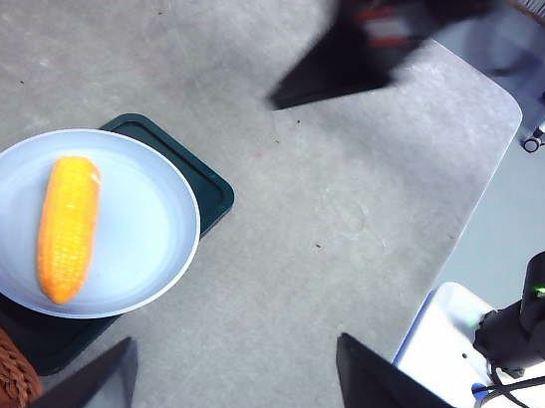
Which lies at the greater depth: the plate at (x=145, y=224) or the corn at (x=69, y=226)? plate
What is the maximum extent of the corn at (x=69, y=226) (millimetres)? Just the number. 139
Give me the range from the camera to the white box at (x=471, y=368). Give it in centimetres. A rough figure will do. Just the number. 47
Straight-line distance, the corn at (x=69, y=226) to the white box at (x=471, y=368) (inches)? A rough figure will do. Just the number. 17
